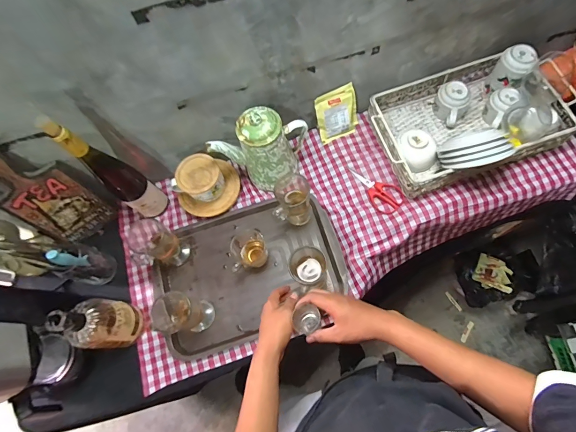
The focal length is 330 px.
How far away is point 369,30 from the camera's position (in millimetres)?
624

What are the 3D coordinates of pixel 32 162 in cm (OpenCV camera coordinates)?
(-50.6, -10.6, 70.0)

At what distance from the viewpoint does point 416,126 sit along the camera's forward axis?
802 mm

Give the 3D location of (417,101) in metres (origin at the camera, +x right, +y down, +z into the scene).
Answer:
(0.338, -0.297, 0.823)

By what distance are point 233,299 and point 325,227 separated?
26.7 cm

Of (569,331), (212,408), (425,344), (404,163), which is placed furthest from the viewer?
(212,408)

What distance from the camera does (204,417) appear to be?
1.276 m

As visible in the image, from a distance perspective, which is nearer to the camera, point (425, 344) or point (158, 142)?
point (425, 344)

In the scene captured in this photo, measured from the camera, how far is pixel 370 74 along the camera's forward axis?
2.439 feet

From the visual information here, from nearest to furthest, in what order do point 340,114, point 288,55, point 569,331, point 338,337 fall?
point 338,337 < point 288,55 < point 340,114 < point 569,331

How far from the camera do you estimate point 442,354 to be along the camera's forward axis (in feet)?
1.453

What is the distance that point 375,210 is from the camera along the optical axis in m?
0.748

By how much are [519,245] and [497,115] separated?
60.7cm

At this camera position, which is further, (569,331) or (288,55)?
(569,331)

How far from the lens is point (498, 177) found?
0.735 m

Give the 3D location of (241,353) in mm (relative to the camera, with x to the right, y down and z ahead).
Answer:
(-99, 299, 721)

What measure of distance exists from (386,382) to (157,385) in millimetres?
514

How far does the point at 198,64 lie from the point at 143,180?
11.59 inches

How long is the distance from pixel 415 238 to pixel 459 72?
43.9 centimetres

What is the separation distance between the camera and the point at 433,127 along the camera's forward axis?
800mm

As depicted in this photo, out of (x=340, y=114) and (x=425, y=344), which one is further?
(x=340, y=114)

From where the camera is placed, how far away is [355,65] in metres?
0.704

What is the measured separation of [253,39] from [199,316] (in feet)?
1.773
